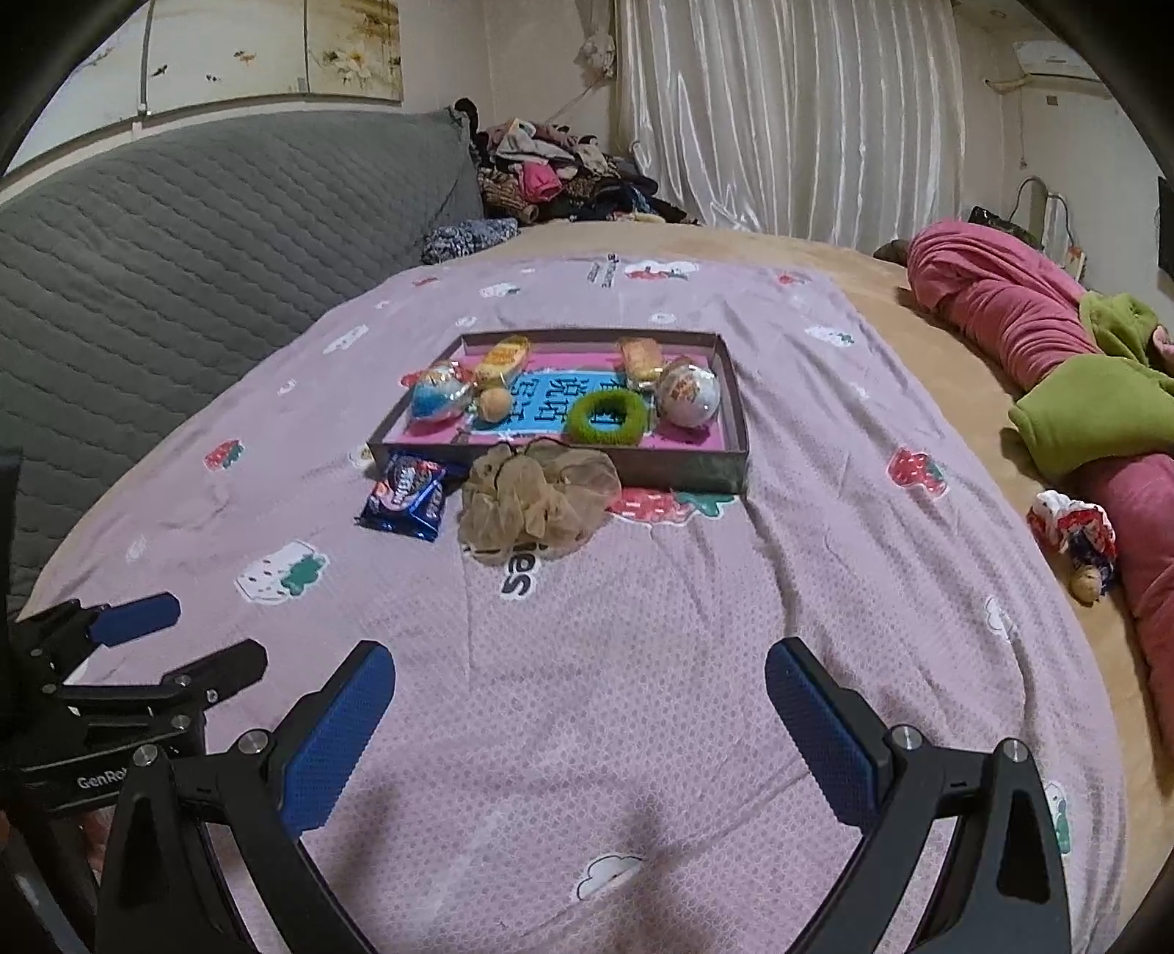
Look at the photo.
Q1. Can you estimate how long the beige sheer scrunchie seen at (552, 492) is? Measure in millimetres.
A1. Probably 105 mm.

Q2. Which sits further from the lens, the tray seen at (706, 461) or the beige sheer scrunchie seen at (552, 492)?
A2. It would be the tray.

